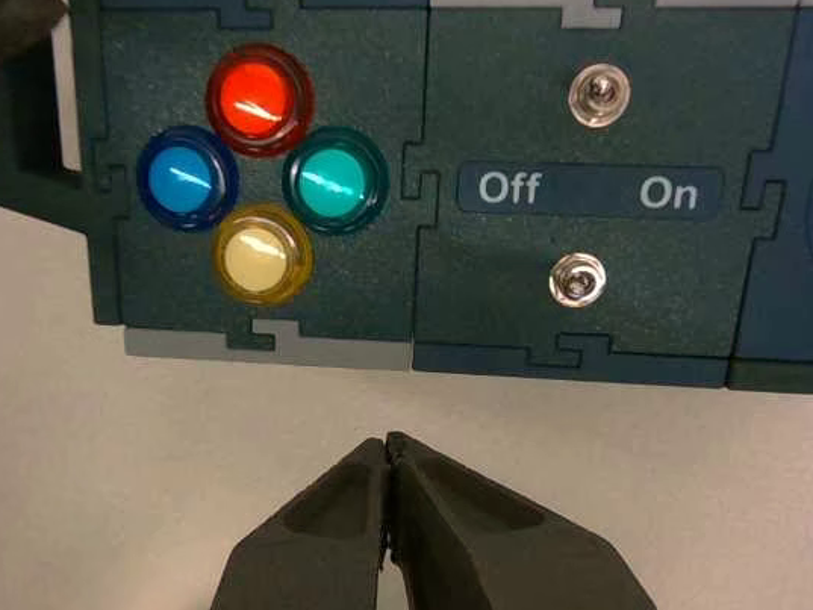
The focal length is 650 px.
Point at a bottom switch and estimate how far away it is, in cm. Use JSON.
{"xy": [576, 280], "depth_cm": 19.7}
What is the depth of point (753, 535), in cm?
30.5
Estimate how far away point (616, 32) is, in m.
0.179
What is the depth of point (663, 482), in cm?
30.3
